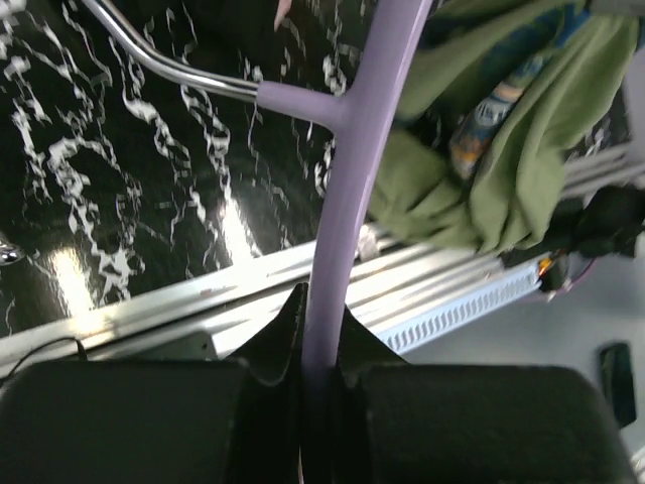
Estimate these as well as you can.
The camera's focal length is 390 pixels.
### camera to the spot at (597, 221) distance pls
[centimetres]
49.3 centimetres.

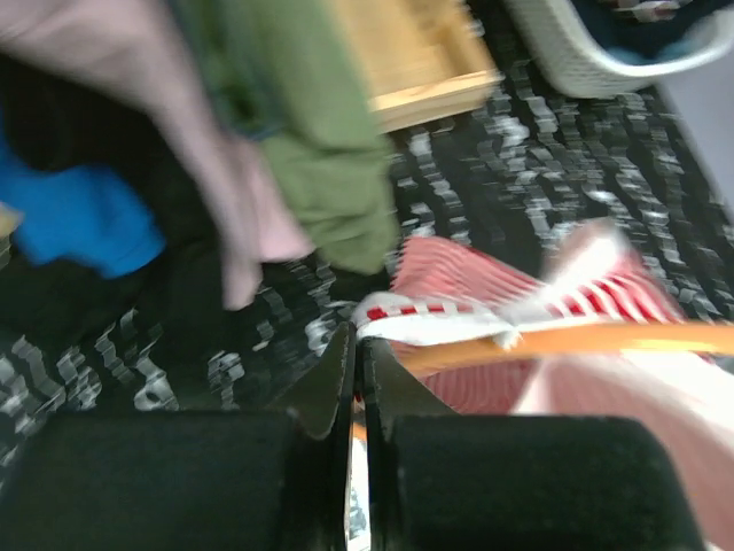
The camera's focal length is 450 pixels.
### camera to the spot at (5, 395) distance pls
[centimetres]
37.8 centimetres.

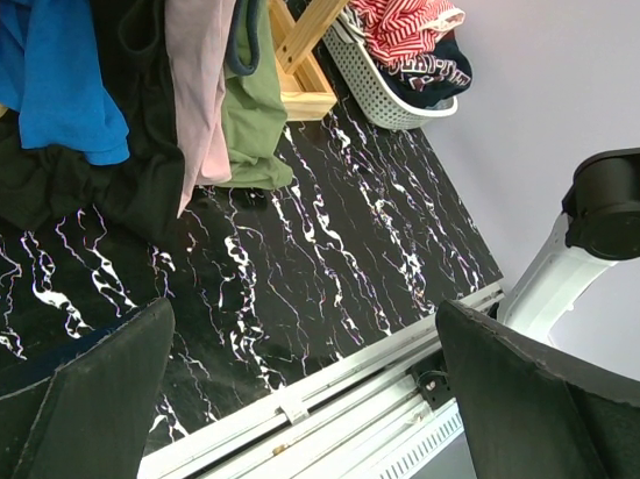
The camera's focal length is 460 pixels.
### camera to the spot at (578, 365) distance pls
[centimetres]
9.2 centimetres.

